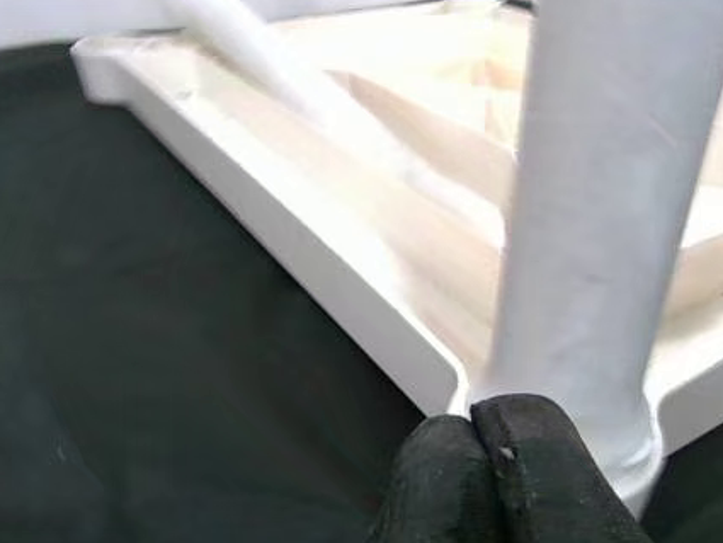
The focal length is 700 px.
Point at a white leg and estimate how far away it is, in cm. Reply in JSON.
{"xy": [637, 22], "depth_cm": 10.3}
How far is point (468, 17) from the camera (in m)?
0.448
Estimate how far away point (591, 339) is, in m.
0.135
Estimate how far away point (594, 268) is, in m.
0.124
